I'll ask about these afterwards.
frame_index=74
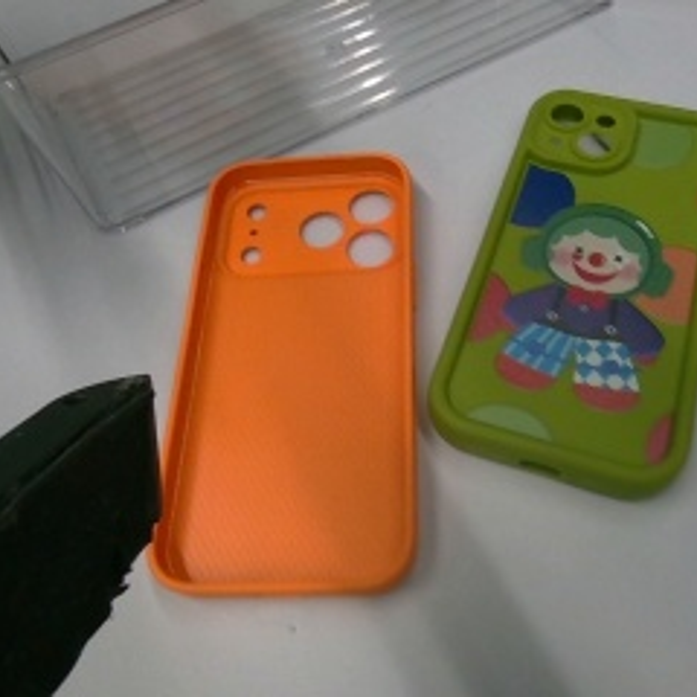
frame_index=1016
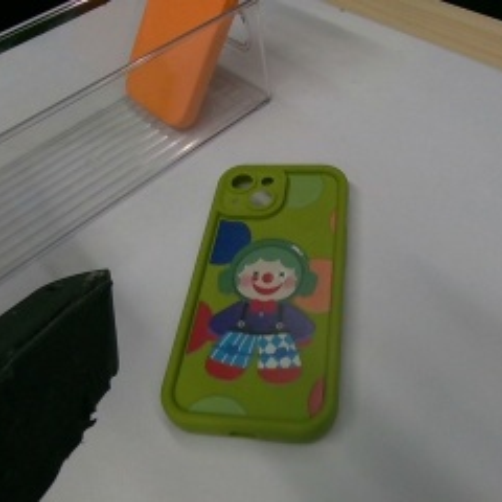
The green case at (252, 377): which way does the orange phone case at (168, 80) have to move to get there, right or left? Right.
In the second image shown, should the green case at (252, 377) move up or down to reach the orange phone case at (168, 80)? Up.
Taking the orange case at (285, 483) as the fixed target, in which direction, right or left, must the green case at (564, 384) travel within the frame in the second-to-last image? Left.
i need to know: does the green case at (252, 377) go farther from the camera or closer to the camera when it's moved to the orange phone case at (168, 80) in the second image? Farther.
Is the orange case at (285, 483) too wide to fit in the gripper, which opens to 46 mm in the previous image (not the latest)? Yes.
